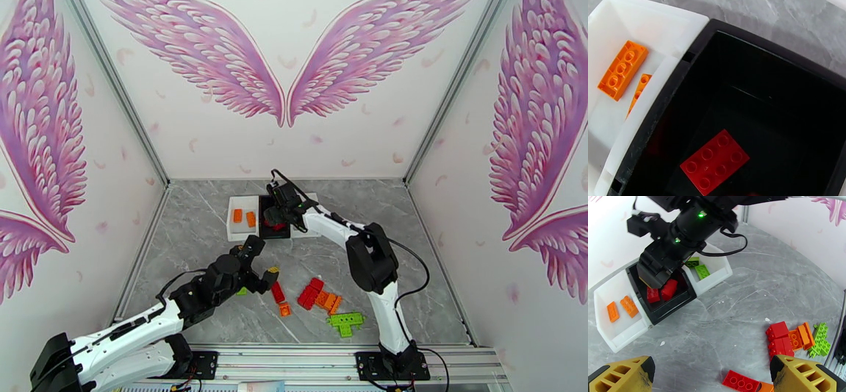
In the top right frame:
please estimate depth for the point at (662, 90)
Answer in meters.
0.124 m
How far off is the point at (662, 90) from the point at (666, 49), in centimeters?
9.3 cm
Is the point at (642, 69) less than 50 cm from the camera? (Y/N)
Y
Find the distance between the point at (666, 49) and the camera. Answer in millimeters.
203 mm
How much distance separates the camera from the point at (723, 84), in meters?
0.200 m
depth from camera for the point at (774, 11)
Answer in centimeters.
23.6 cm
